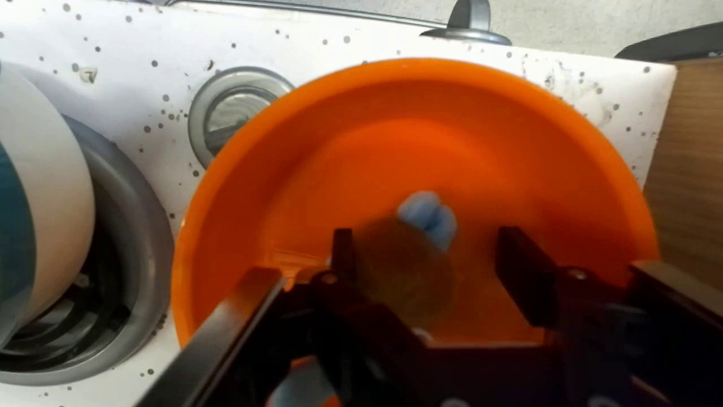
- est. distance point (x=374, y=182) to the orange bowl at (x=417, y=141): 2.5 cm
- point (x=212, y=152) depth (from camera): 18.5 cm
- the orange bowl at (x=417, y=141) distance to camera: 16.0 cm
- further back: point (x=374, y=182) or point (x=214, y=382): Point (x=374, y=182)
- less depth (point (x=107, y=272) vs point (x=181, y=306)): Point (x=181, y=306)
